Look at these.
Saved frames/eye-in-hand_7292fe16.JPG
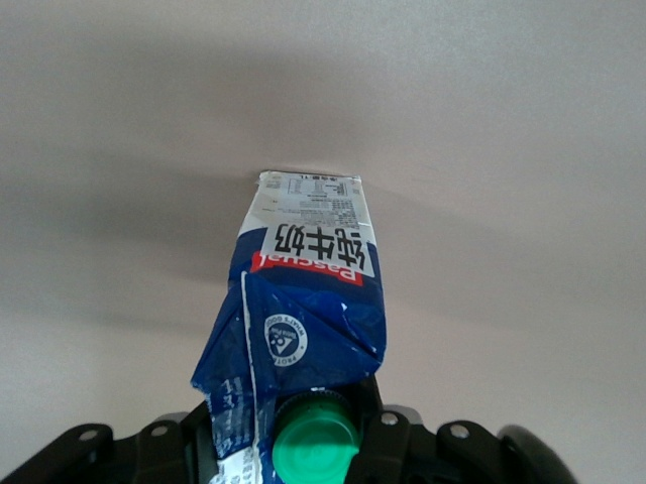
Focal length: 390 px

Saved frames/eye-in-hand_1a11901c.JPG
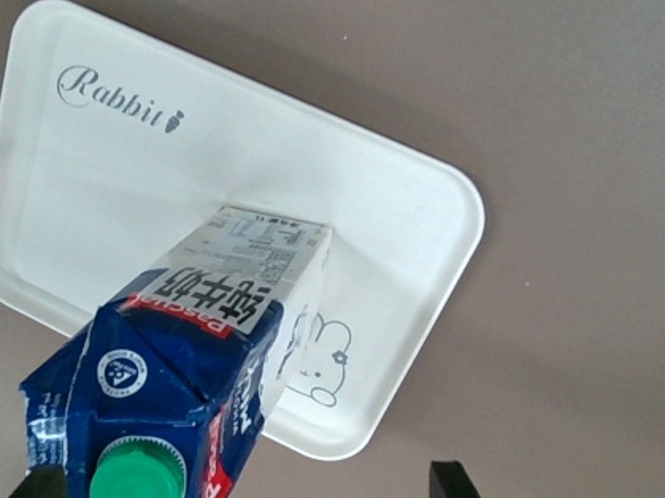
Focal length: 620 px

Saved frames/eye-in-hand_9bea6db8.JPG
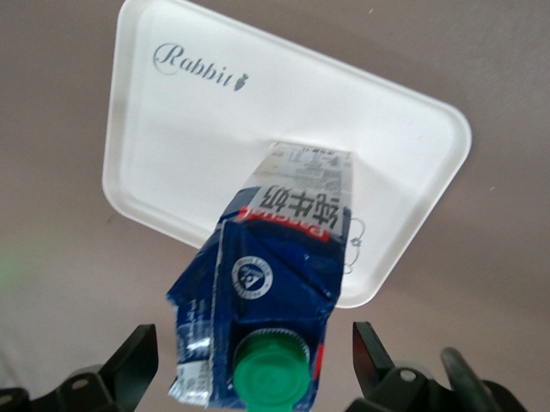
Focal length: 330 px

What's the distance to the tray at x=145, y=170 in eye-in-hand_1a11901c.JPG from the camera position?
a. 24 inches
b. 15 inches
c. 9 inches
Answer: b
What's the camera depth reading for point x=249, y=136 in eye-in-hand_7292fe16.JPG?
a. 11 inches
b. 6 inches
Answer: a
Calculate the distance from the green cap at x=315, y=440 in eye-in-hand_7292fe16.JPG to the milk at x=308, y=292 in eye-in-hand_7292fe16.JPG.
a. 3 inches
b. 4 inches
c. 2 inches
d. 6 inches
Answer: c
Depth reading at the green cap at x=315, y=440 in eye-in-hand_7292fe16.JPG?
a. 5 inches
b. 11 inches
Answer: a
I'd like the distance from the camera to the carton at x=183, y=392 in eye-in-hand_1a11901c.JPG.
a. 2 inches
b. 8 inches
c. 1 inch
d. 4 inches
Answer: b
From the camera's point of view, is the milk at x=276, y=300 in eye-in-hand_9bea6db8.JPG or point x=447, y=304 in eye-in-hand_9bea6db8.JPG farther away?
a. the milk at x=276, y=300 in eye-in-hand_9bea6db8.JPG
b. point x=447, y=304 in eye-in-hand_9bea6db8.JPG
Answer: b
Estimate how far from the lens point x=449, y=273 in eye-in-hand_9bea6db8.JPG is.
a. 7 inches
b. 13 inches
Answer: b
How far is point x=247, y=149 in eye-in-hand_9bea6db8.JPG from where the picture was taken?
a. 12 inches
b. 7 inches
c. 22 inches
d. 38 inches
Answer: a
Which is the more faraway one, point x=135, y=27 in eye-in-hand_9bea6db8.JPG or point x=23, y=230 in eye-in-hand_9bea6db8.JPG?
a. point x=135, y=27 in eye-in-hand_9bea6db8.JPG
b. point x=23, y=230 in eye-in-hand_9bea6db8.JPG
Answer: b
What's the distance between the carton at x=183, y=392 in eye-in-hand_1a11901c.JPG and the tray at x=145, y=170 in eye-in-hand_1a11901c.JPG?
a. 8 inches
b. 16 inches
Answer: a
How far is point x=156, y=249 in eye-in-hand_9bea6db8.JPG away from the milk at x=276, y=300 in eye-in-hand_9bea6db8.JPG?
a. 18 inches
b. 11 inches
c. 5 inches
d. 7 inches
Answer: b
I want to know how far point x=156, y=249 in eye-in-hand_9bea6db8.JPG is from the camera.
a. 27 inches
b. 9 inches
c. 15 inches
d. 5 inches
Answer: c
